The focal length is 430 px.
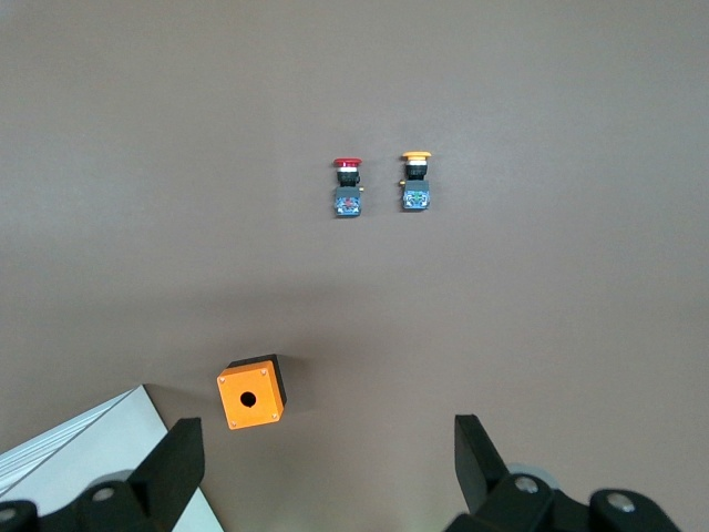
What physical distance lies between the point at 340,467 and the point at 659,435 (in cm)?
48.9

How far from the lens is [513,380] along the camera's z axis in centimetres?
63.8

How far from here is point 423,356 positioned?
635 millimetres

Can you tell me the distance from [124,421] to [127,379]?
0.309 feet

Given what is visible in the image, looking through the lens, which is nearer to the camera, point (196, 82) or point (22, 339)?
point (196, 82)

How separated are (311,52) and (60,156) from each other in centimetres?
38.6

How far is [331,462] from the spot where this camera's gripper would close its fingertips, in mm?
552

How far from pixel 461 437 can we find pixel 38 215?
0.698 meters

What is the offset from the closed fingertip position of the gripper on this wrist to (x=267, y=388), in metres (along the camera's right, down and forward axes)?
(-0.110, 0.103, 0.415)

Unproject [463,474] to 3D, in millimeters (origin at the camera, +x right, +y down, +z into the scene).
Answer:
(33, 65, 134)

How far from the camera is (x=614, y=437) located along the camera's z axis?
2.123 feet

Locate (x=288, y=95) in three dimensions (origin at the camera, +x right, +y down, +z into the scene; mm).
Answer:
(-95, -238, 591)

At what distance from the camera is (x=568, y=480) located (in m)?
0.657

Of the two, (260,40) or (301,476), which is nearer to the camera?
(260,40)

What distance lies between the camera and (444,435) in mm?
651

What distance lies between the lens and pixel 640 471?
0.653 m

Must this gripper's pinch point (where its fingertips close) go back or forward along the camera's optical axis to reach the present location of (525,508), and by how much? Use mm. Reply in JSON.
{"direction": "back", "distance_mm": 68}

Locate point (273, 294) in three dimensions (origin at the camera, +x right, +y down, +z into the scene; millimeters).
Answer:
(-123, 39, 627)

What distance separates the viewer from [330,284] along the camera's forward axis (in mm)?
624

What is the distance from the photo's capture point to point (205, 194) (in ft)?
2.002

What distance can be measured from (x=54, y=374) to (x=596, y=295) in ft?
2.679

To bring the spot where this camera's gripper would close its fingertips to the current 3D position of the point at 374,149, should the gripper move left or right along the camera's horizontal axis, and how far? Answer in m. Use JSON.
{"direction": "right", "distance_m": 0.036}

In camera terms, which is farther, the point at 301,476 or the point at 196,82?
the point at 301,476

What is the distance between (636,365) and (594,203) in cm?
25.1

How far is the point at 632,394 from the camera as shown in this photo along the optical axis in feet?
2.094
